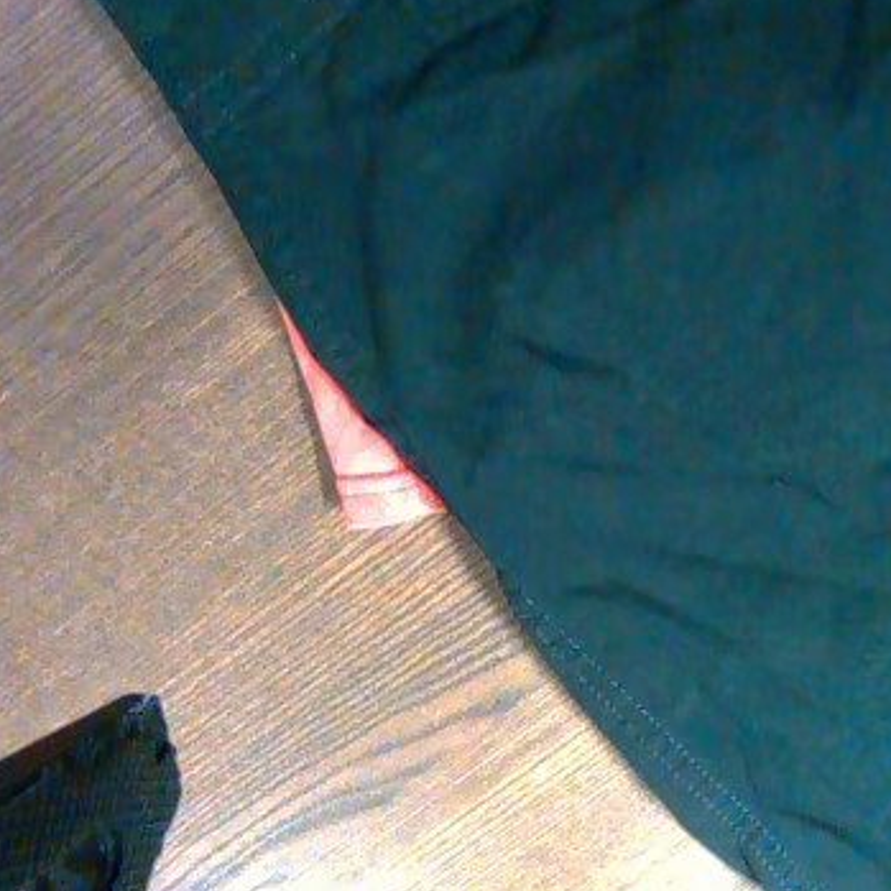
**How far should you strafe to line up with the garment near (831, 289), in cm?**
Approximately 7.5 cm right.

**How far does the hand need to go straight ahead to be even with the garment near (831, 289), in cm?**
Around 15.8 cm forward.

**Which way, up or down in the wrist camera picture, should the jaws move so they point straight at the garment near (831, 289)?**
I'd say up.

